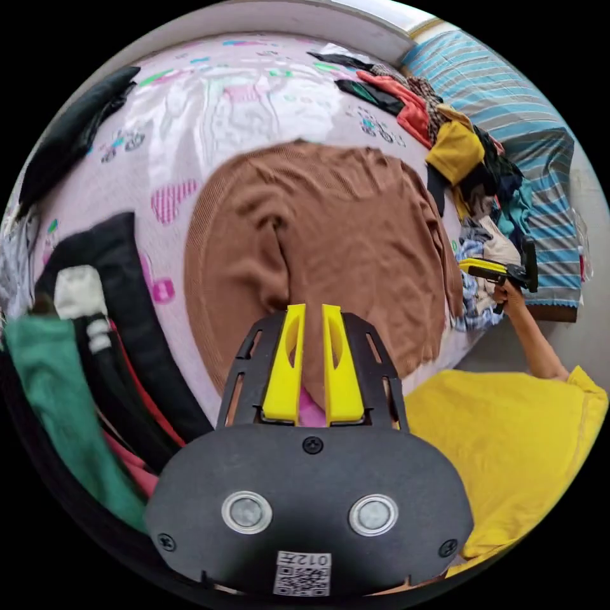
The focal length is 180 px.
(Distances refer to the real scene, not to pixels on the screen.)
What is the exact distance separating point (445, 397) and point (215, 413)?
19.85 inches

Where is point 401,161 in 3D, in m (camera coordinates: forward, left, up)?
(0.357, -0.268, 0.425)

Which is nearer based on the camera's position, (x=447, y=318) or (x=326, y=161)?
(x=326, y=161)

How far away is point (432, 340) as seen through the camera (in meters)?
0.404

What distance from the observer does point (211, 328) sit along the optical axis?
0.235 metres

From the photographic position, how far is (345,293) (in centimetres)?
31.3

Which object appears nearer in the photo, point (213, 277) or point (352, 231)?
point (213, 277)

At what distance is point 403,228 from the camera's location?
14.14 inches

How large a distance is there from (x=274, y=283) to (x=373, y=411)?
0.219 metres

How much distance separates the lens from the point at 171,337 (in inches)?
8.99

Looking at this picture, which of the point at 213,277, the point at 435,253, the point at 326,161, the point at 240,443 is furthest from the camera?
the point at 435,253

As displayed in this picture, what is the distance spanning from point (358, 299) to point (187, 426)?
1.240ft

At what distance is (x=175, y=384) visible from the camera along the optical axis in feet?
0.712

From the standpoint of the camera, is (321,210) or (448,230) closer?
(321,210)

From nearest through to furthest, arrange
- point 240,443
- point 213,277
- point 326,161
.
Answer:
point 240,443 → point 213,277 → point 326,161

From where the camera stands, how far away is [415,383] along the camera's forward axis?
1.276 ft

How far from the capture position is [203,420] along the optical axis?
237 mm

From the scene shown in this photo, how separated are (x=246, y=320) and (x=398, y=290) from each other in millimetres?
312

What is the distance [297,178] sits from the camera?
0.889 ft

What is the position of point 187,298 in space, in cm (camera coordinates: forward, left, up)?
(22.2, 17.3, 1.7)

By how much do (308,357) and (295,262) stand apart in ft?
0.509

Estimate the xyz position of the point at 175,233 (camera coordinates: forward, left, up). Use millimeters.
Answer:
(221, 209, 122)

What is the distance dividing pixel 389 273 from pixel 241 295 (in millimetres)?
294
